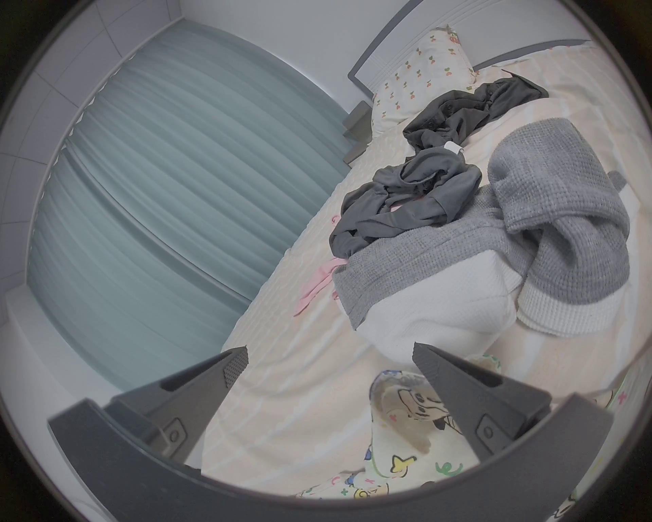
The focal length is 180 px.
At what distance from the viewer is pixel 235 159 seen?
1.009 metres

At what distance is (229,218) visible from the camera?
1.063 m

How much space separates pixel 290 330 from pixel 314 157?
1.242 metres

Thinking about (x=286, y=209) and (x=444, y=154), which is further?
(x=286, y=209)

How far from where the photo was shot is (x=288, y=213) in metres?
1.201

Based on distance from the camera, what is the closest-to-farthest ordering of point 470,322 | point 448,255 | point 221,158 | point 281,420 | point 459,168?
1. point 470,322
2. point 448,255
3. point 459,168
4. point 281,420
5. point 221,158

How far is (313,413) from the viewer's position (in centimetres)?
19.3

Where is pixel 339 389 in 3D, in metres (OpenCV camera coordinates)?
(0.017, 0.161, 0.191)

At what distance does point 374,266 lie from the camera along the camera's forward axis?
6.87 inches

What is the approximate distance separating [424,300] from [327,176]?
52.17 inches

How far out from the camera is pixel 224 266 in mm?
1094

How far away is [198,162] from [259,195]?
1.616 feet

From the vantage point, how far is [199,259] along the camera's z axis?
102.2 cm

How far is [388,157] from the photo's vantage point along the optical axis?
561mm

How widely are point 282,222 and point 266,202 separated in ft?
0.560

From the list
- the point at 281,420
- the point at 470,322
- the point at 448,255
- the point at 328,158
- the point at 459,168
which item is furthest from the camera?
the point at 328,158

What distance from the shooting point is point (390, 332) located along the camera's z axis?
147 millimetres

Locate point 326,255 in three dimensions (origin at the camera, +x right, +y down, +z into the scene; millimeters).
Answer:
(4, -17, 472)

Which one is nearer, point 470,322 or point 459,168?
point 470,322

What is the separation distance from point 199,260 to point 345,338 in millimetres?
1177

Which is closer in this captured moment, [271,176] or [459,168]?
[459,168]

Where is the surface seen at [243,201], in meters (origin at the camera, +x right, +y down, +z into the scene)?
(-0.549, -0.400, 1.080)

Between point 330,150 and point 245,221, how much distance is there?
2.858ft
